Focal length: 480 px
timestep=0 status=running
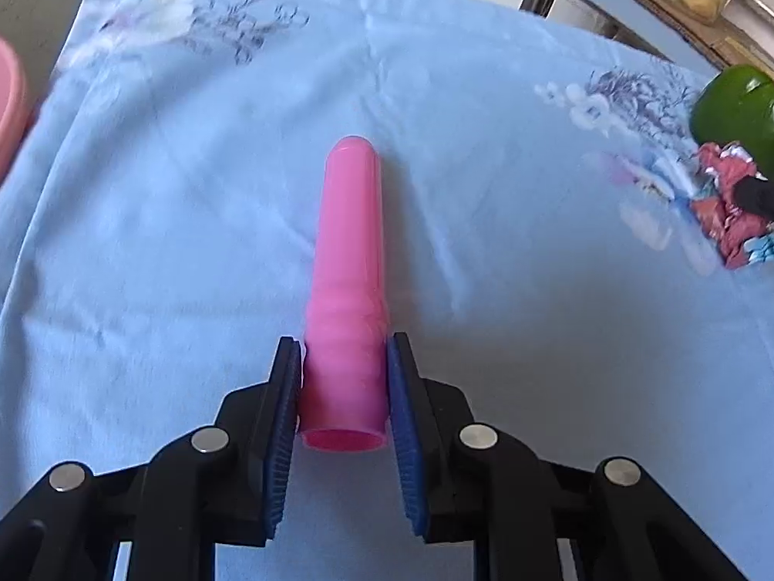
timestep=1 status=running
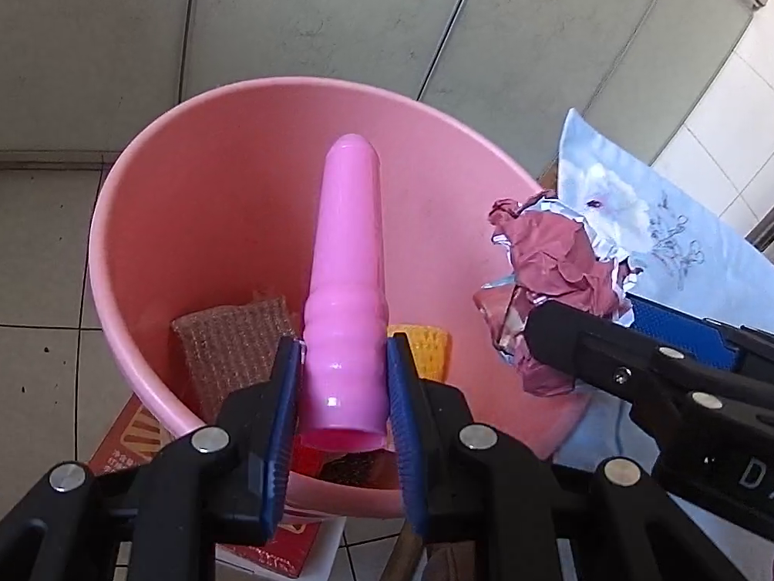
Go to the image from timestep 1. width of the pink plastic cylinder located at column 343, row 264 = 2.1cm.
